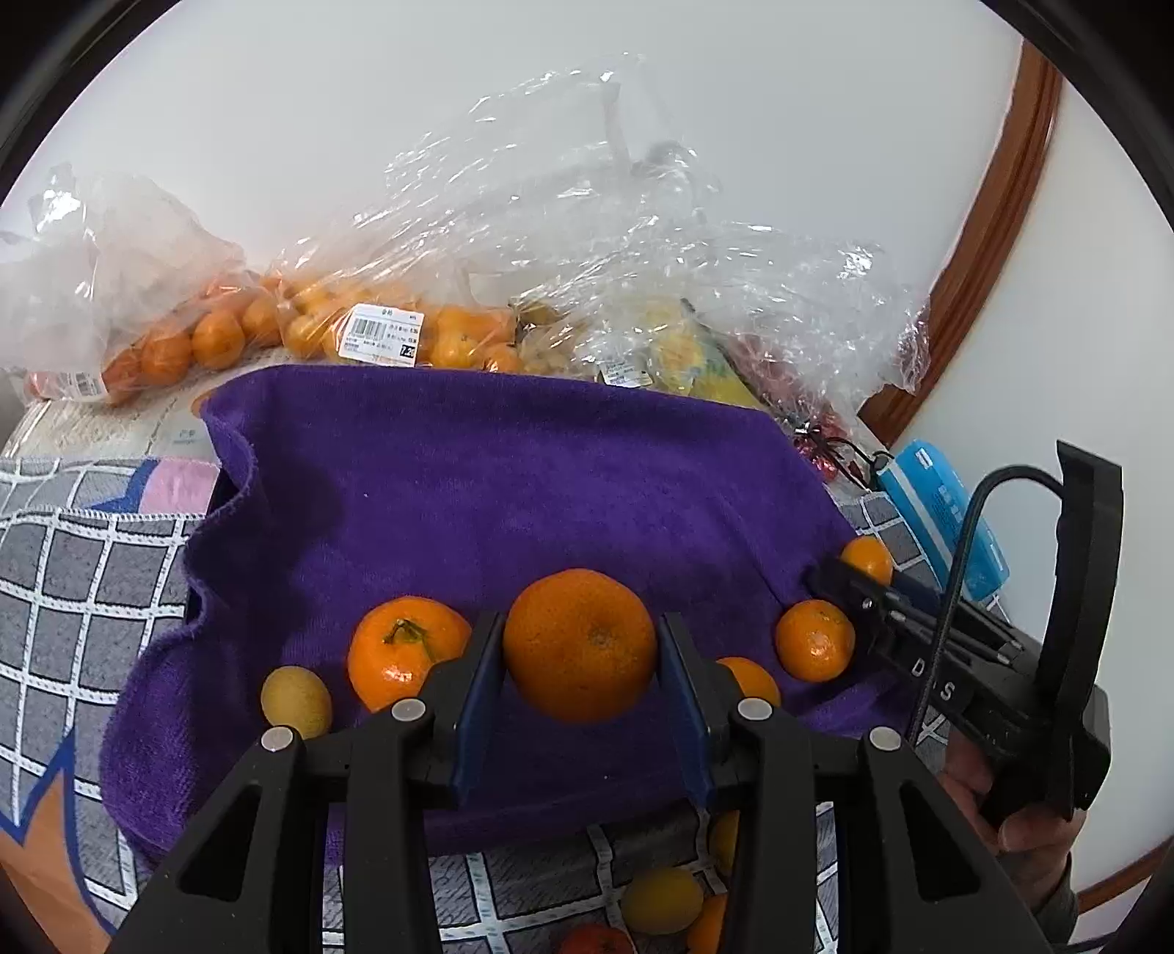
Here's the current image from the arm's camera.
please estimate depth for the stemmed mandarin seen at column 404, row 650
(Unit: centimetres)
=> approx. 12 cm
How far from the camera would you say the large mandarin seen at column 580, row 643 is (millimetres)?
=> approx. 99 mm
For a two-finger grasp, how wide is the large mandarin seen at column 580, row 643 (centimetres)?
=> approx. 4 cm
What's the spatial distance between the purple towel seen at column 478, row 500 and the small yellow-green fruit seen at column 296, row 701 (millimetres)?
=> approx. 127 mm
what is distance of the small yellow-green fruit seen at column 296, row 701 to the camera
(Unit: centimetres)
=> approx. 11 cm
